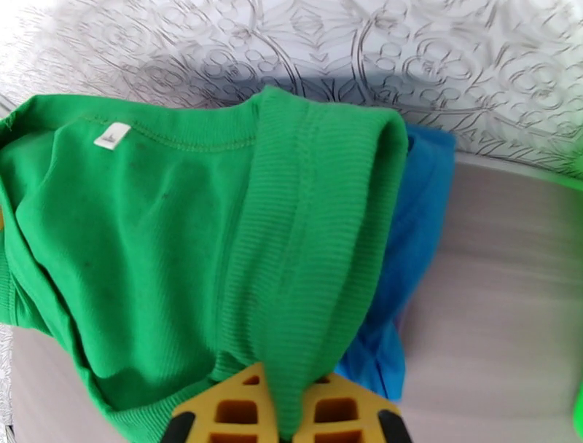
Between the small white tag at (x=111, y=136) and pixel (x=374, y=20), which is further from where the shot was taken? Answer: Pixel (x=374, y=20).
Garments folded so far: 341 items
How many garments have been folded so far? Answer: 341 items
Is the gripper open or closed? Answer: It is closed on a piece of fabric.
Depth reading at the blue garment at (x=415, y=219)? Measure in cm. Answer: 13.9 centimeters.
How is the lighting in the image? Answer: The scene is brightly lit, with shiny highlights on the silvery backdrop.
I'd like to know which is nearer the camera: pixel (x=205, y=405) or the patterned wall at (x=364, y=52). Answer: Pixel (x=205, y=405).
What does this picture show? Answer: A yellow gripper is at a green garment with ribbed edges, with blue fabric behind it, on a greyish surface beside a silvery embossed backdrop.
